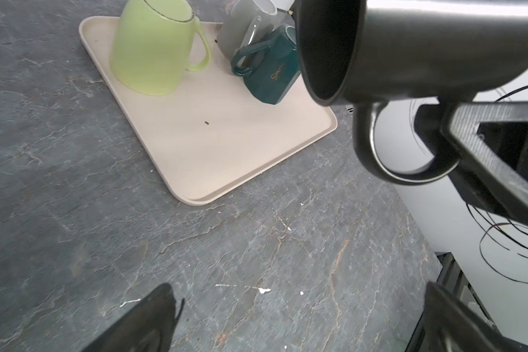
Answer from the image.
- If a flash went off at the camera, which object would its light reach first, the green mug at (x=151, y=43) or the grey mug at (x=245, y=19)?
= the green mug
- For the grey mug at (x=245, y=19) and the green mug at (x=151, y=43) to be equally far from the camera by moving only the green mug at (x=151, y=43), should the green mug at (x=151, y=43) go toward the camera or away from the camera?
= away from the camera
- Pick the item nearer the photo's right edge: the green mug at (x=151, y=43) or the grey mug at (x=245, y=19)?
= the grey mug
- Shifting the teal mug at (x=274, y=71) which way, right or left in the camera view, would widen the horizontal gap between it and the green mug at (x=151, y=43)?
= right
